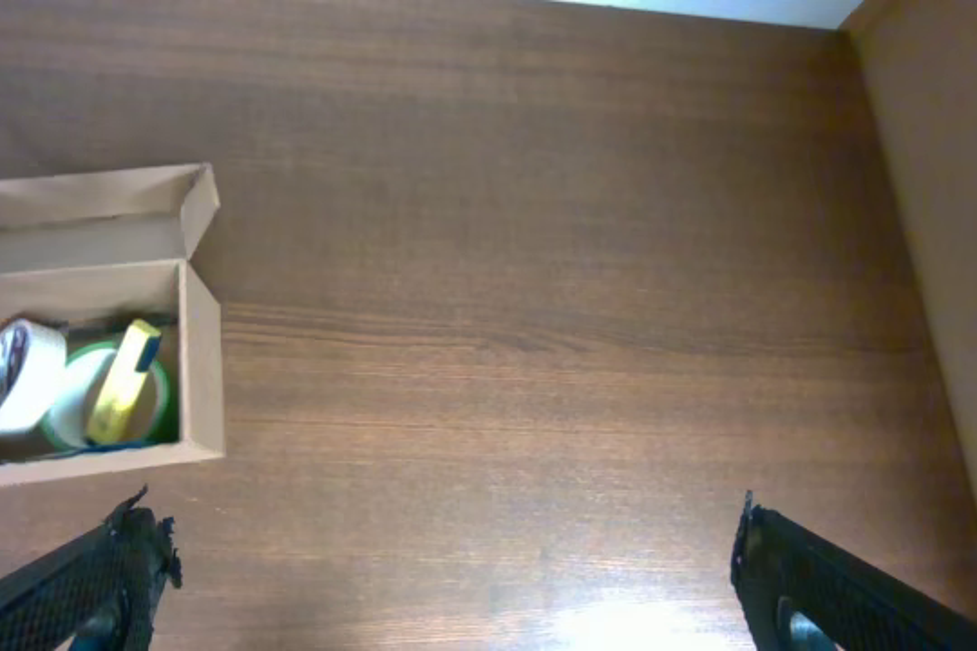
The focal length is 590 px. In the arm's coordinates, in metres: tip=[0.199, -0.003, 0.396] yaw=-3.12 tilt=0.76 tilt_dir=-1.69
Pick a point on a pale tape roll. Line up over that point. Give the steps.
Pale tape roll: pixel (15, 382)
Where the gripper would land: (388, 525)
Gap right in the image ≈ -0.268 m
Gap up in the image ≈ 0.093 m
Image right, in the arm's axes = (cos(yaw), sin(yaw)) = (cos(-3.12), sin(-3.12)) = (-1.000, -0.022)
Image up, in the arm's axes = (-sin(yaw), cos(yaw)) = (0.022, -1.000)
Move = gap right × image right + gap up × image up = -0.268 × (-1.000, -0.022) + 0.093 × (0.022, -1.000) = (0.270, -0.087) m
Target = tip + move = (0.199, -0.003) + (0.270, -0.087) = (0.469, -0.090) m
Length of the move = √(0.270² + (-0.087)²) = 0.284 m
Lined up to begin with (within 0.02 m)? 0.284 ≥ 0.02, so no
